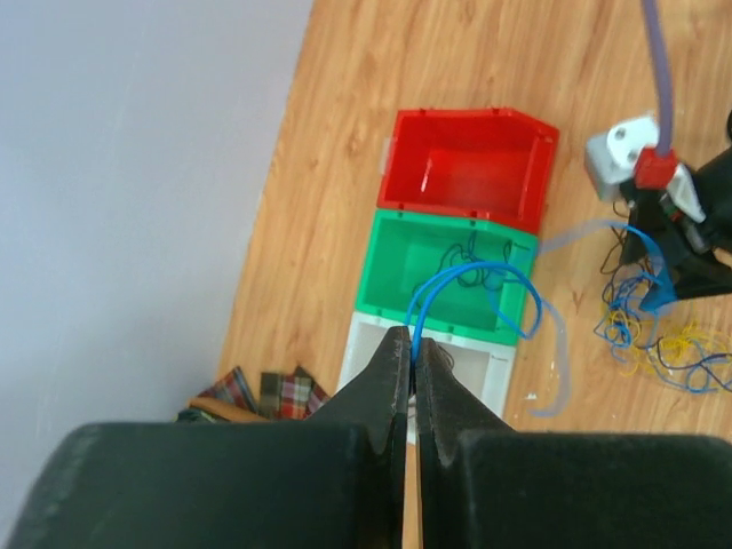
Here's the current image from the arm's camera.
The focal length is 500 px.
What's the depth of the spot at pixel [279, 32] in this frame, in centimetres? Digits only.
75.6
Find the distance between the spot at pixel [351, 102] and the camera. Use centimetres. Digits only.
72.4
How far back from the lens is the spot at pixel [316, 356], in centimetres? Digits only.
69.3
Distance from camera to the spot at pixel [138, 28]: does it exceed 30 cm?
yes
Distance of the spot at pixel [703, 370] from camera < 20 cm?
no
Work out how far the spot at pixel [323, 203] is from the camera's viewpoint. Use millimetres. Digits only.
726
